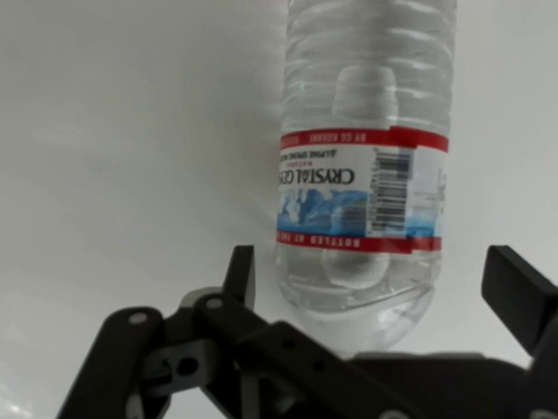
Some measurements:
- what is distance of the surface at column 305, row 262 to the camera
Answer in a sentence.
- The distance between the lens and the surface at column 305, row 262 is 15 cm.
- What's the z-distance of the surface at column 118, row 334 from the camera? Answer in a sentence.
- Measured from the camera, the surface at column 118, row 334 is 10 cm away.
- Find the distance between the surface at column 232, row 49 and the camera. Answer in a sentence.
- The estimated depth of the surface at column 232, row 49 from the camera is 22 cm.
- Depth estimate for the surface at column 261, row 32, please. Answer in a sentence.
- The range from the camera to the surface at column 261, row 32 is 21 cm.
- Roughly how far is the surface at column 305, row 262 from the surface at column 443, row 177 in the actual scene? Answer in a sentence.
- distance from the surface at column 305, row 262 to the surface at column 443, row 177 is roughly 6 cm
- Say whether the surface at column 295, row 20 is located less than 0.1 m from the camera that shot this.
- no
